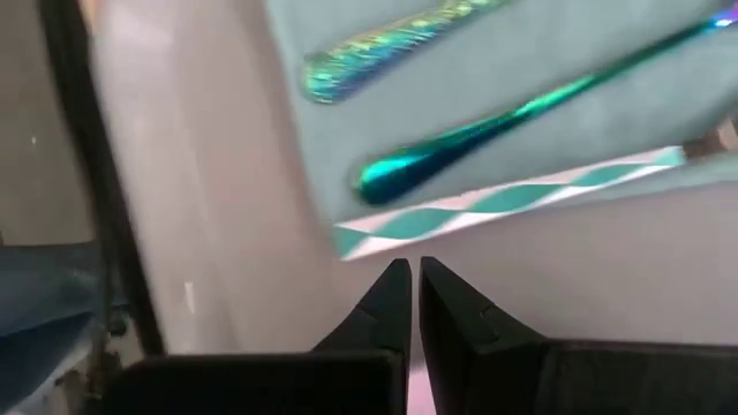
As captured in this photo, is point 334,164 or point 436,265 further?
point 334,164

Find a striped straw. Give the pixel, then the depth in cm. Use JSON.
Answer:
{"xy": [519, 196], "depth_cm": 13.1}

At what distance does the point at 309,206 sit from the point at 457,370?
100 millimetres

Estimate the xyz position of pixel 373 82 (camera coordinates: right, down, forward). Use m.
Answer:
(-0.001, -0.049, 0.144)

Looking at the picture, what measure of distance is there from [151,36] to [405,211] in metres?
0.132

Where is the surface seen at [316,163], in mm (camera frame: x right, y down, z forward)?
(-24, -19, 151)

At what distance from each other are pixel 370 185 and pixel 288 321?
0.233ft

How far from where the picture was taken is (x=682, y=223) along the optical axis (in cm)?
12.6

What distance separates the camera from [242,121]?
0.159 metres

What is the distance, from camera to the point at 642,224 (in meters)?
0.129

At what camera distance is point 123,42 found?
0.155m

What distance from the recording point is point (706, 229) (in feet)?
0.409

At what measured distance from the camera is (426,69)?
139mm

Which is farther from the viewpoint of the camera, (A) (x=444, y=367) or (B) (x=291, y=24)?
(B) (x=291, y=24)

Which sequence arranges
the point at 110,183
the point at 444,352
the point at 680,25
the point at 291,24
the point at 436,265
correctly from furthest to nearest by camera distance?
the point at 110,183 → the point at 291,24 → the point at 680,25 → the point at 436,265 → the point at 444,352

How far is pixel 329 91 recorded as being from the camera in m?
0.146

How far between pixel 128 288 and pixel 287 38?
0.443 ft

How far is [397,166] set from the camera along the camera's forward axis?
14.2cm
